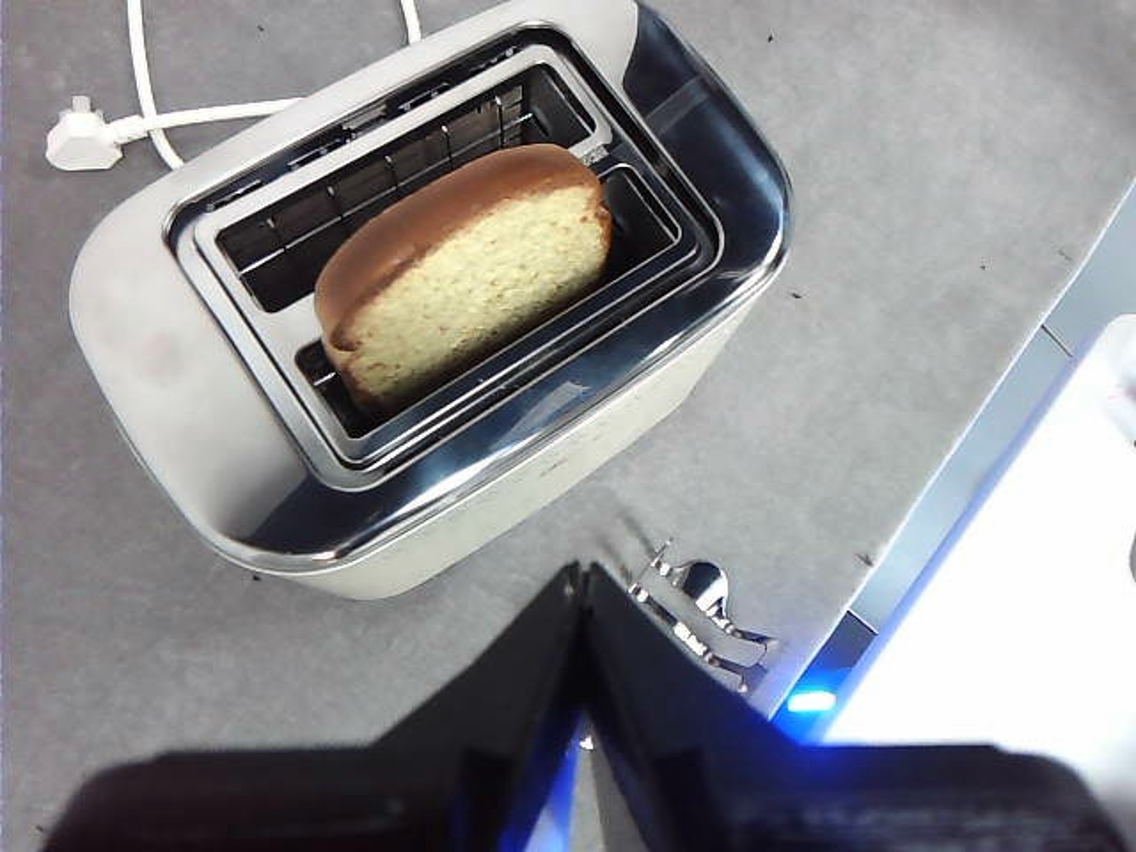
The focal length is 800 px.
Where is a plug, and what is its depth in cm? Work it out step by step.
Position in the image: (84, 142)
Opposite edges: (56, 168), (104, 120)
Span in the image = √((104 − 56)² + (168 − 120)²) = 68 px
Real span ≈ 4.0 cm
Distance from the camera = focal length × real span / span in the image = 800 × 4.0 / 68 = 47.1 cm
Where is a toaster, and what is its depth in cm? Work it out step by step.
Position in the image: (316, 492)
Opposite edges: (148, 467), (739, 107)
Span in the image = √((739 − 148)² + (467 − 107)²) = 692 px
Real span ≈ 24.6 cm
Distance from the camera = focal length × real span / span in the image = 800 × 24.6 / 692 = 28.4 cm
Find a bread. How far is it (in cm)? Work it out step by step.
Position in the image: (464, 265)
Opposite edges: (327, 348), (596, 183)
Span in the image = √((596 − 327)² + (348 − 183)²) = 316 px
Real span ≈ 10.0 cm
Distance from the camera = focal length × real span / span in the image = 800 × 10.0 / 316 = 25.3 cm
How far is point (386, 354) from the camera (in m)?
0.260
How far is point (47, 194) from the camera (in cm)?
47.1
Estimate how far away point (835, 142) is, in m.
0.530
